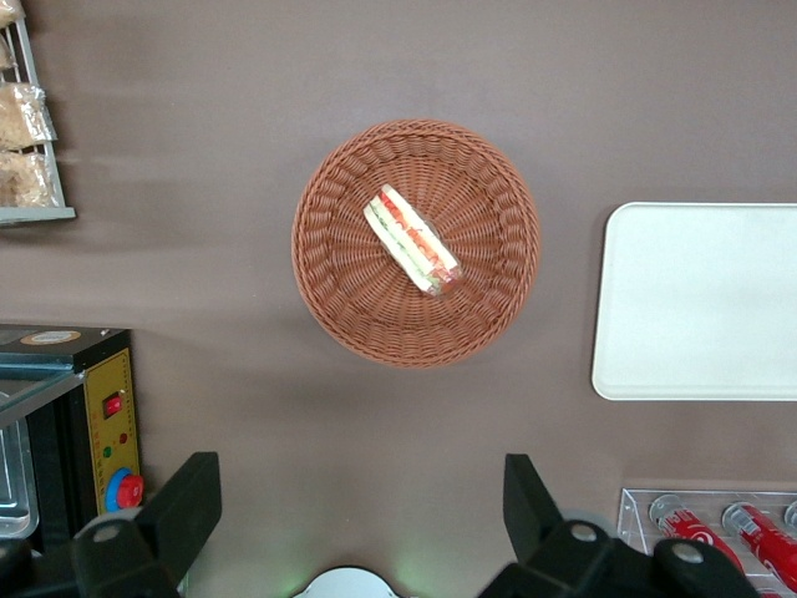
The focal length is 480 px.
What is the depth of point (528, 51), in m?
0.578
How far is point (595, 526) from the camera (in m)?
0.105
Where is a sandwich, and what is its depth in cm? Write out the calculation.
Position in the image: (411, 241)
Endpoints: (392, 255), (429, 225)
Apparent size = √((429 − 392)² + (255 − 225)²) = 48 px
Actual size ≈ 5.2 cm
Depth = focal length × actual size / apparent size = 480 × 5.2 / 48 = 52.0 cm
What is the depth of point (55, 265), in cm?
63.4
